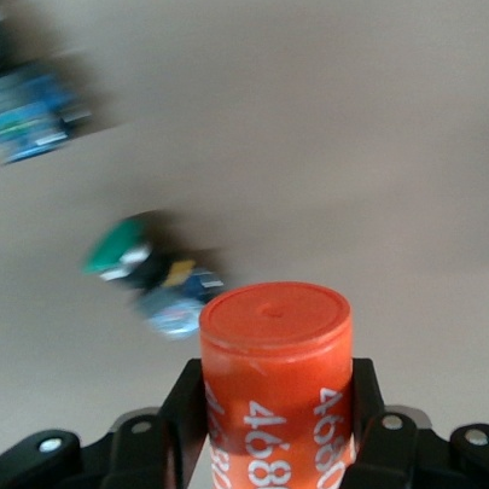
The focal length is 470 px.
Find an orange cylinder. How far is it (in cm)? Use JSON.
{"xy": [275, 339], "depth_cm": 12.3}
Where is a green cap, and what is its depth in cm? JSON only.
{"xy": [126, 236], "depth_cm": 27.1}
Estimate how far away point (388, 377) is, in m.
0.345
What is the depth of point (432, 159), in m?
0.250
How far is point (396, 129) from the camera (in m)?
0.242
